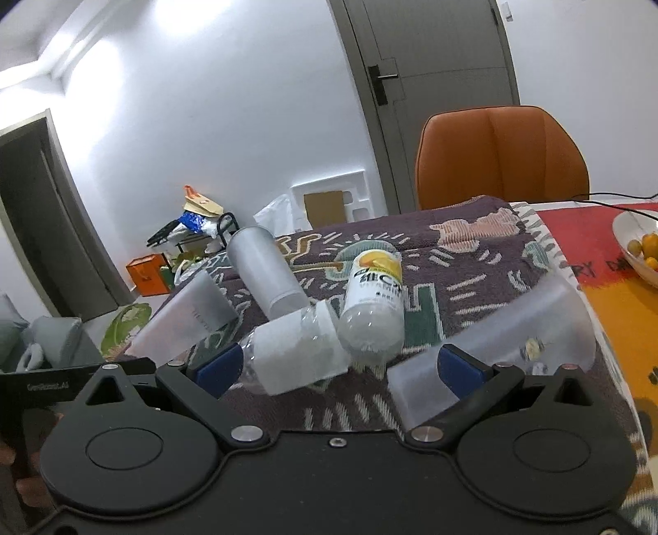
Does the camera see the surface at column 355, row 98 from a shorter distance than the surface at column 478, row 207? True or false? Answer: False
Can you tell how far the surface at column 147, row 169 is from the camera? Answer: 181.2cm
Tell which is farther away: the surface at column 418, row 382 or the surface at column 375, row 354. Answer: The surface at column 375, row 354
Please report the distance between the lens and the surface at column 271, row 292. Answer: 34.4cm
What is the distance between the surface at column 375, row 354 and the surface at column 478, row 207, measured point to point? Answer: 36.0cm
What is the distance between the camera and the surface at column 437, row 510? Answer: 3.6cm
